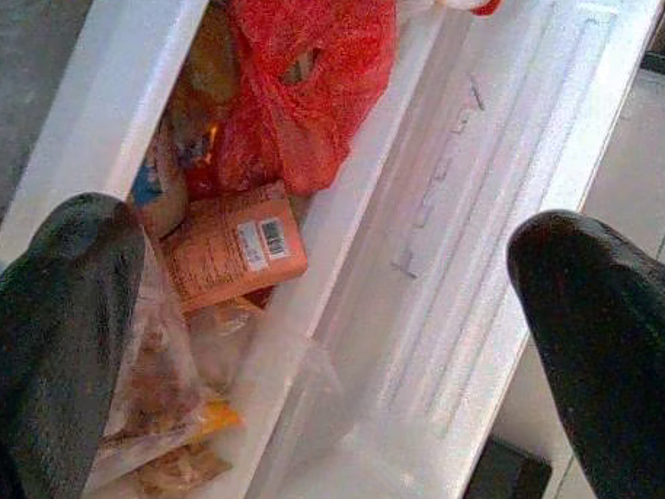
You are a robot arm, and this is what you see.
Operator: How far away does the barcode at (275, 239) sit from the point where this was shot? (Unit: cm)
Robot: 32
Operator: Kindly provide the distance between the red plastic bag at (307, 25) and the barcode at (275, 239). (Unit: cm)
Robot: 11
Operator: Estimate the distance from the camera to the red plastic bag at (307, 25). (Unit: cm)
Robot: 26
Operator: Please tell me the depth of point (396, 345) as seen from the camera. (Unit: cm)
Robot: 59
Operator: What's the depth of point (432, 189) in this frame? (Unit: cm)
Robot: 53
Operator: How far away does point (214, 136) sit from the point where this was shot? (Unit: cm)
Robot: 31
